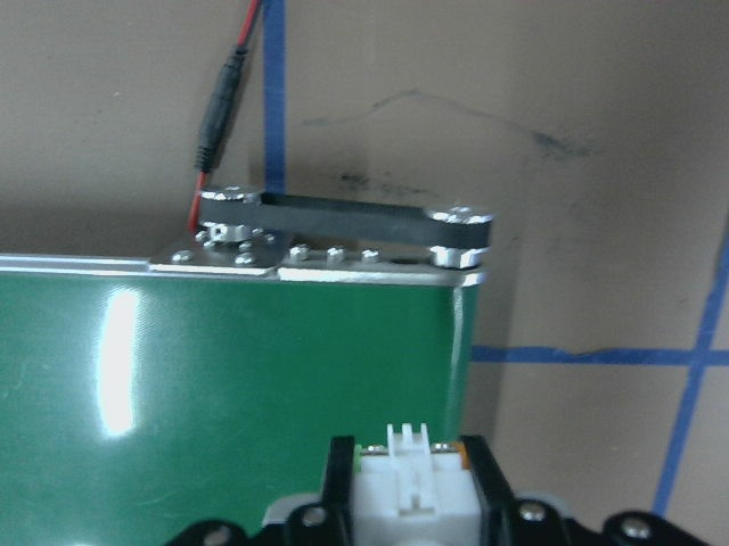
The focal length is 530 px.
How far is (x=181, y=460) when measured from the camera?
230 millimetres

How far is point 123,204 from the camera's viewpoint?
0.26 meters

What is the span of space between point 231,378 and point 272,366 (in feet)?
0.06

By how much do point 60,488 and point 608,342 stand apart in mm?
282

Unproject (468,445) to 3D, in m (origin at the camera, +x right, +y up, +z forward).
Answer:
(0.028, -0.049, 0.147)

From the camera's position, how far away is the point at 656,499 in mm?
326

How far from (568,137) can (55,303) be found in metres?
0.24

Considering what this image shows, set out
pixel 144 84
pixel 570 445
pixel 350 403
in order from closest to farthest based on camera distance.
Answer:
pixel 350 403 → pixel 144 84 → pixel 570 445

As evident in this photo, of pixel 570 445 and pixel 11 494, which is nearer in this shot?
pixel 11 494

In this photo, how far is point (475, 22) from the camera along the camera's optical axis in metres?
0.24

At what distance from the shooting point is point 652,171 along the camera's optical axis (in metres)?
0.26

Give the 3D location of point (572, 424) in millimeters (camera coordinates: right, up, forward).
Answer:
(119, -89, 308)

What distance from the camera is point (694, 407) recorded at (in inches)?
12.08

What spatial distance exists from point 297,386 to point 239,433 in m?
0.04

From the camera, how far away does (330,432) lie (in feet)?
0.75

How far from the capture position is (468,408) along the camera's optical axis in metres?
0.30

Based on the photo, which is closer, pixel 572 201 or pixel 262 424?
pixel 262 424

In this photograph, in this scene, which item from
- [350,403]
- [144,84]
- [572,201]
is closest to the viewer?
[350,403]

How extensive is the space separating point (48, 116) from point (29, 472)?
163mm

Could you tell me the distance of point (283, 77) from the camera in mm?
245

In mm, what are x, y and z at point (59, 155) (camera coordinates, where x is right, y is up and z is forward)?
(-149, 56, 253)

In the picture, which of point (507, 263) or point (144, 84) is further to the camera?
point (507, 263)

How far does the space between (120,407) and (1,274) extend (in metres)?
0.07
